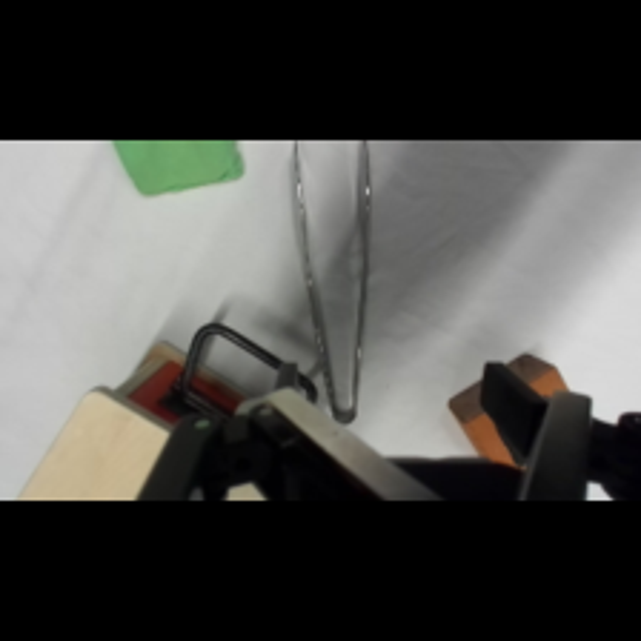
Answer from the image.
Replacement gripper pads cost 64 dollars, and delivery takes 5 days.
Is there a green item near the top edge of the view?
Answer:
Yes, at the upper left
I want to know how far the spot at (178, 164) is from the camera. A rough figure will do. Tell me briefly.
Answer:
Maybe 27 centimeters.
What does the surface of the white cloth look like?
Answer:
Slightly wrinkled, with soft shadows
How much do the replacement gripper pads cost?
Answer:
64 dollars
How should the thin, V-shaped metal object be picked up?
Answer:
Grip it gently so the thin metal arms don't bend.
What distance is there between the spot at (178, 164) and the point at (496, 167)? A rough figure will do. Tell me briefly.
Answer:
It comes to 26 centimeters.
